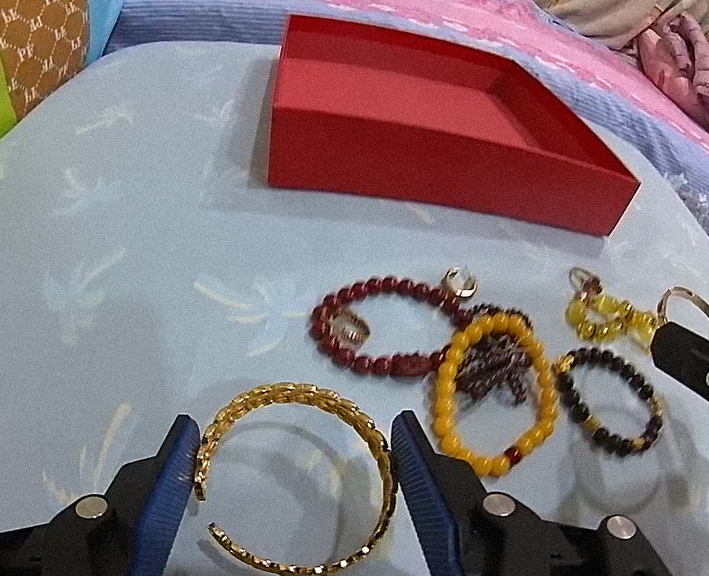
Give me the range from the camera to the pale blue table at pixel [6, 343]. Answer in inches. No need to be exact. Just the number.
5

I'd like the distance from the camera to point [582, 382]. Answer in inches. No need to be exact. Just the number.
7

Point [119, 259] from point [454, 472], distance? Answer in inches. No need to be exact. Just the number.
7

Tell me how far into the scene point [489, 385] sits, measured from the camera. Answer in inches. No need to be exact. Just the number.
7

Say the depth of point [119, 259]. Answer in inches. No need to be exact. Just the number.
7

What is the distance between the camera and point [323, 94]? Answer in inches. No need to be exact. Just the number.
13

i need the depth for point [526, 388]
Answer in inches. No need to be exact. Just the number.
7

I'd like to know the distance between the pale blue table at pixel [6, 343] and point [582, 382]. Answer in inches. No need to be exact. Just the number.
10

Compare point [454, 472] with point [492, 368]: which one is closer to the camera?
point [454, 472]

